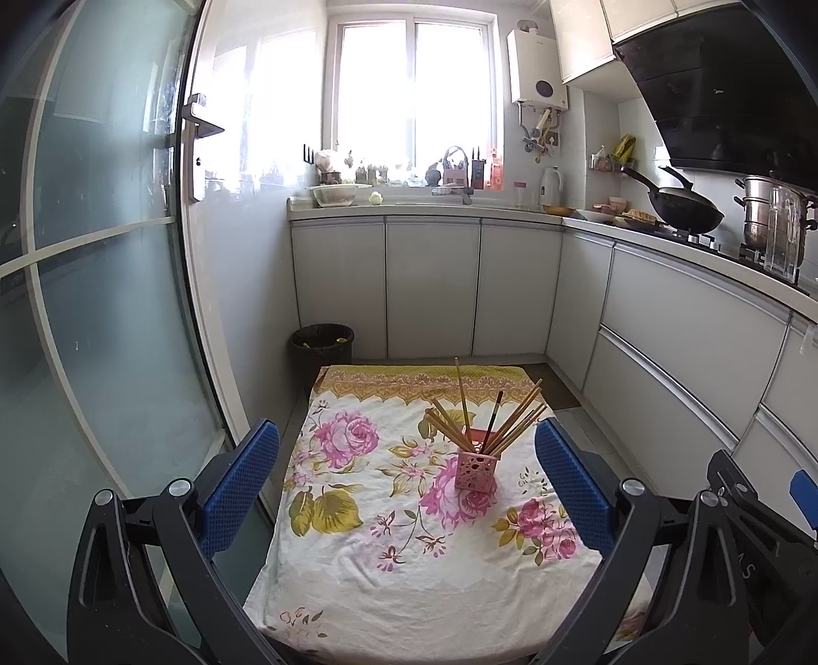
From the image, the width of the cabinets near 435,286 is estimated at 40 centimeters.
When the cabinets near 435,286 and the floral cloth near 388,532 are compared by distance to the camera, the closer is the floral cloth.
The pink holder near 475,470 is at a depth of 51 centimeters.
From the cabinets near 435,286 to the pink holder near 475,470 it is 96 centimeters.
